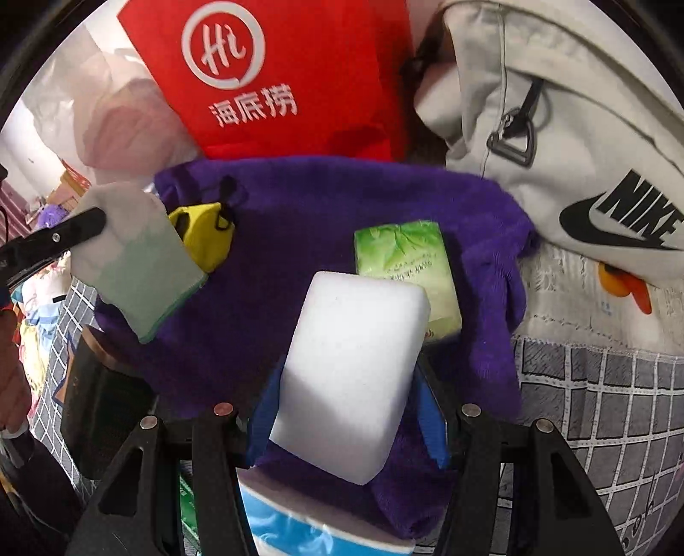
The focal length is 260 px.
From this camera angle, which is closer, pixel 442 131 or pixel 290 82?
pixel 290 82

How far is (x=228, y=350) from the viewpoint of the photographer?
0.557ft

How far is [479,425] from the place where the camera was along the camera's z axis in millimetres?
65

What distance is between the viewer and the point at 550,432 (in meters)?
0.054

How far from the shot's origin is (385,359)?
88 mm

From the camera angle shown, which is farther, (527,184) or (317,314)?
(527,184)

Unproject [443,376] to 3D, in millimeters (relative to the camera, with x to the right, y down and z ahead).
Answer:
(51, 45, 128)

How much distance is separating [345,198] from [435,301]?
11.8cm

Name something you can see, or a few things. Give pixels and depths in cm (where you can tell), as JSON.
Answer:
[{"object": "yellow pouch", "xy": [201, 235], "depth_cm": 18.8}, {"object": "grey checked bedding", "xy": [607, 411]}, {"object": "green tissue pack", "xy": [406, 270], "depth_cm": 14.1}, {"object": "white sponge block", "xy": [351, 372], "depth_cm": 9.0}, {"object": "pale Nike bag", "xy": [577, 141]}, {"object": "pale blue packet", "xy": [312, 535]}]

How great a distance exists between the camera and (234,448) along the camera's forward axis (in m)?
0.062

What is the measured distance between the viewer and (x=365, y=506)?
0.085m

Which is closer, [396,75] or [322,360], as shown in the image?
[322,360]

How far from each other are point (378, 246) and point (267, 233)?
0.106m

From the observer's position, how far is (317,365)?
95 mm

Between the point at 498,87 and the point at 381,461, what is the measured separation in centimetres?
21.2

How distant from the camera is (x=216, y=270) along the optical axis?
8.05 inches

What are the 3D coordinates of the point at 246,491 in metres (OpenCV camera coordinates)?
(-0.042, 0.083, 0.080)

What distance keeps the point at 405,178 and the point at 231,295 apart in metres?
0.158
